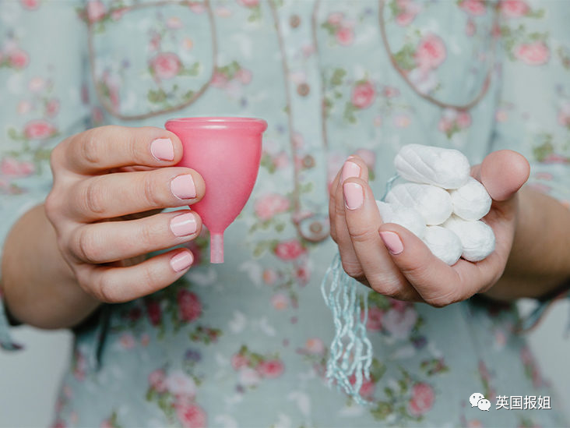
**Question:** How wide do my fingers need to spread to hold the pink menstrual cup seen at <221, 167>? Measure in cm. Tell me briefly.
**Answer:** The pink menstrual cup seen at <221, 167> measures 3.9 centimeters across.

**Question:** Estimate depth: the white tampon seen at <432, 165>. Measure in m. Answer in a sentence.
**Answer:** The z-distance from the camera to the white tampon seen at <432, 165> is 0.428 meters.

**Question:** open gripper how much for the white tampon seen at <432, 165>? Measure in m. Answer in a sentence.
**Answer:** The physical width of the white tampon seen at <432, 165> comes out to 0.017 meters.

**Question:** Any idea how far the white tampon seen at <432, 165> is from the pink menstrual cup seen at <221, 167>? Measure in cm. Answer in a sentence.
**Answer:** Between the white tampon seen at <432, 165> and the pink menstrual cup seen at <221, 167>, the distance is 9.9 centimeters.

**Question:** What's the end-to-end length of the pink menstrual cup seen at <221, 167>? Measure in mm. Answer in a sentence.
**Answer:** The length of the pink menstrual cup seen at <221, 167> is about 68 millimeters.

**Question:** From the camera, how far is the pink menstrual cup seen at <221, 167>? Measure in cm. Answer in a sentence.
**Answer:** Seen from the camera, the pink menstrual cup seen at <221, 167> lies at a depth of 42.6 centimeters.

